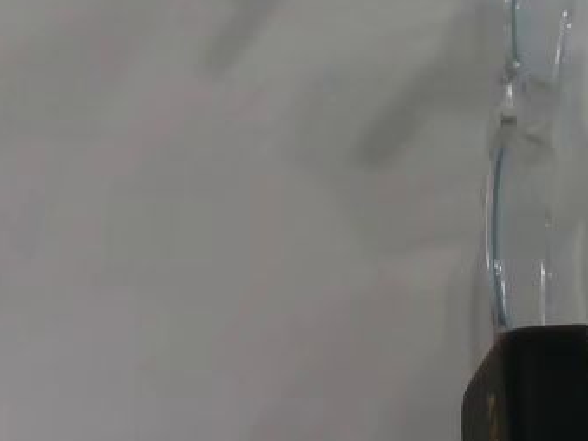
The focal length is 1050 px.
* **the spot at pixel (380, 242) z-depth (cm):** 39.5
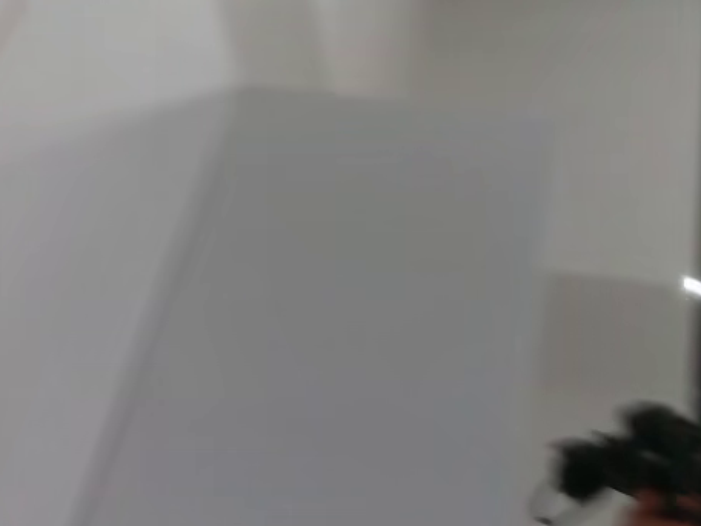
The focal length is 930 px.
* **the spot at pixel (583, 179) z-depth (cm):** 205.2
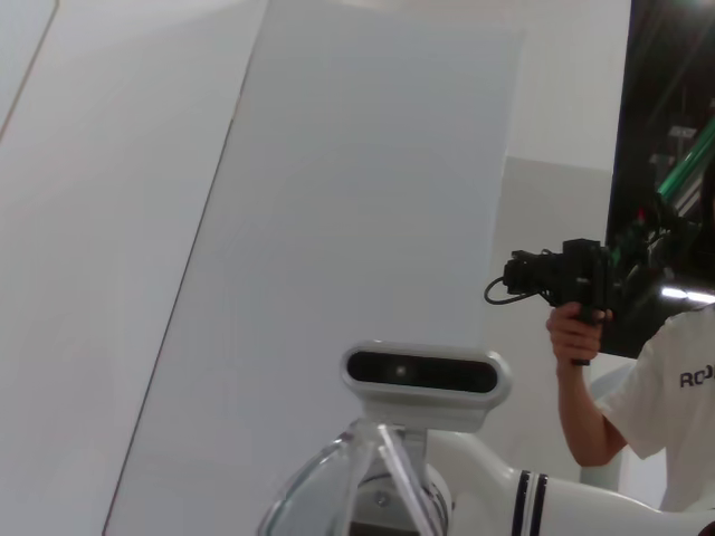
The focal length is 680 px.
* **the spot at pixel (277, 433) z-depth (cm):** 82.1
